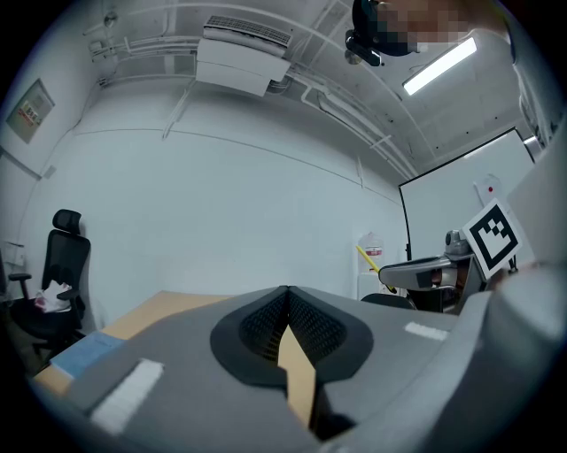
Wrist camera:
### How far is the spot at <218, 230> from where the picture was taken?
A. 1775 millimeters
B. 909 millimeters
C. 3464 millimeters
B

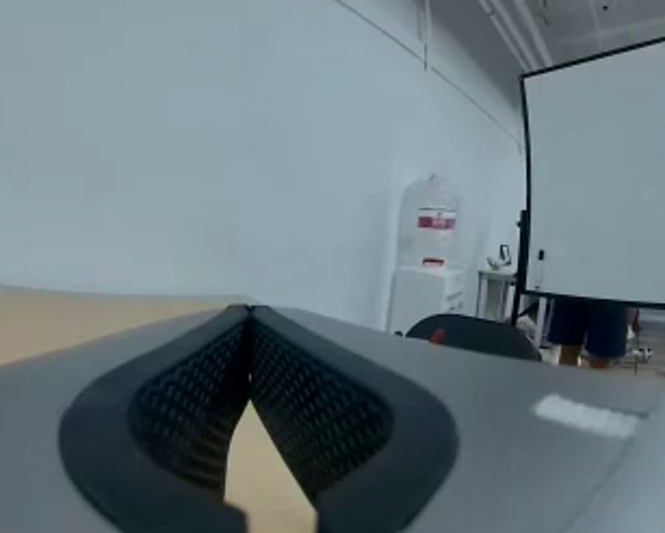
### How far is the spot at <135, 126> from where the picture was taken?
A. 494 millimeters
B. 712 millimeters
B

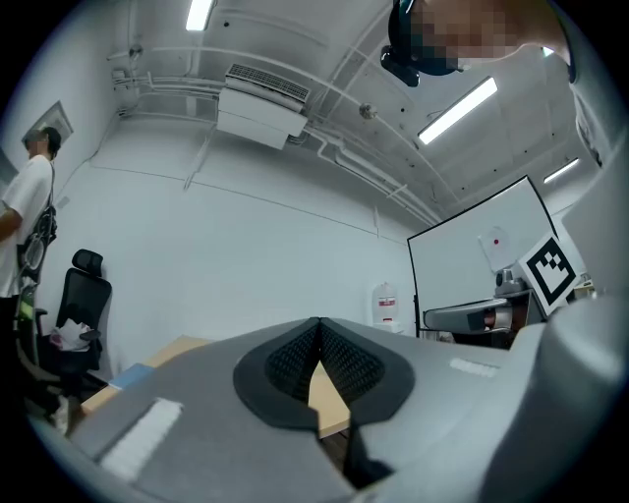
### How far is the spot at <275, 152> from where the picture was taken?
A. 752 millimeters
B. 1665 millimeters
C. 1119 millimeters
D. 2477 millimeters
B

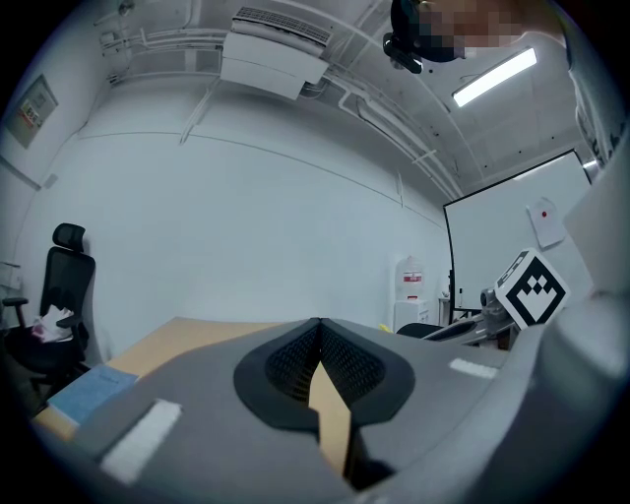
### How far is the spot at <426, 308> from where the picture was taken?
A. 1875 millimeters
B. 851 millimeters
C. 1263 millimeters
C

